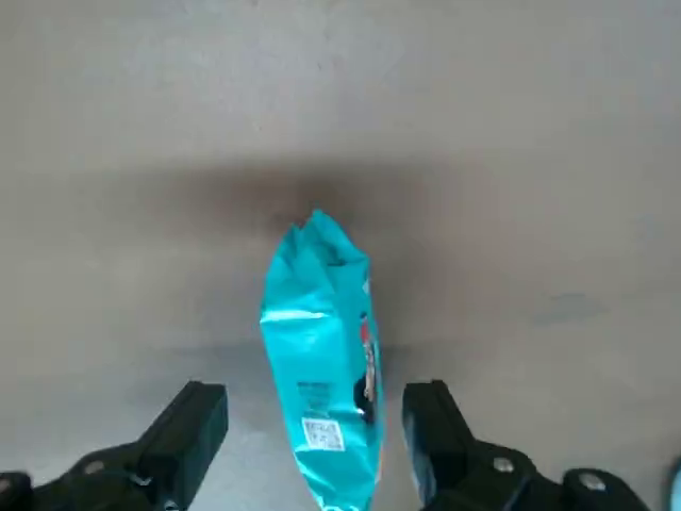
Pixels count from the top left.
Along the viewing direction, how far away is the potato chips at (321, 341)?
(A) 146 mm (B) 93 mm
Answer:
A
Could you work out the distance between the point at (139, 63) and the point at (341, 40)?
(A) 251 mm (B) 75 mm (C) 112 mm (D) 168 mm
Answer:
B
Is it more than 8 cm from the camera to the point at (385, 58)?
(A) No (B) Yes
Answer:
B
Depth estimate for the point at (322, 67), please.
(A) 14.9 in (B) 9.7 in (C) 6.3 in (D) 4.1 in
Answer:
C
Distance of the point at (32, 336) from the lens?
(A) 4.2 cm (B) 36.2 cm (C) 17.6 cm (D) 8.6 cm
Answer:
C
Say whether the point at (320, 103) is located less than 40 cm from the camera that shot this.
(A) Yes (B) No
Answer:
A
